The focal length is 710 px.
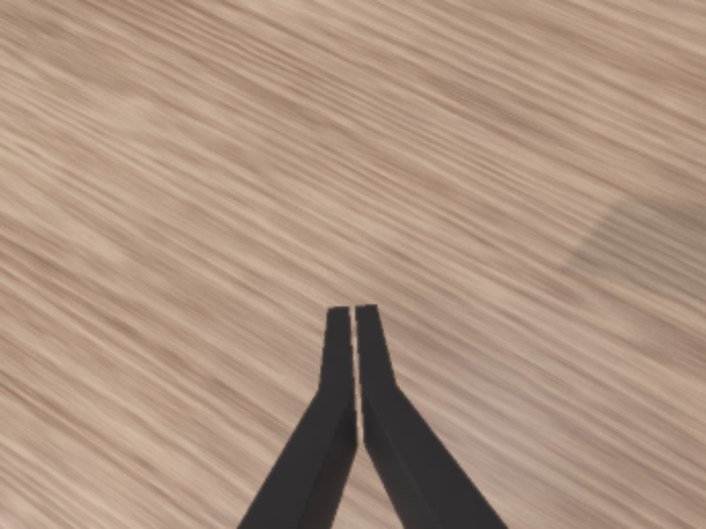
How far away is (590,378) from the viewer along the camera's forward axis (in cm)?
18.7

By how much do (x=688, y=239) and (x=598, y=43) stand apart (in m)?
0.06

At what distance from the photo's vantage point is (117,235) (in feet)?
0.72

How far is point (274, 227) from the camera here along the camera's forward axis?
0.21 meters

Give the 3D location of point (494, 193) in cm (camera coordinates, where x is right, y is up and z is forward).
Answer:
(4.0, 2.0, 20.0)

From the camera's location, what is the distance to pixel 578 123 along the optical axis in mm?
200

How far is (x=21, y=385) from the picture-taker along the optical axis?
21.7 centimetres

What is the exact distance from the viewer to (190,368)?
0.681 feet

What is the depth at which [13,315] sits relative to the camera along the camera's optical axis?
0.726 feet

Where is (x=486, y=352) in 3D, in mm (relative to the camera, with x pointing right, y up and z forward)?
(36, -24, 193)

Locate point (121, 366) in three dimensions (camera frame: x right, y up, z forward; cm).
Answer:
(-7.0, -3.1, 21.2)

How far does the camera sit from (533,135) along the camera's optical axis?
0.20 meters

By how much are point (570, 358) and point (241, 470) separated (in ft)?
0.32

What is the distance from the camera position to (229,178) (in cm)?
21.6
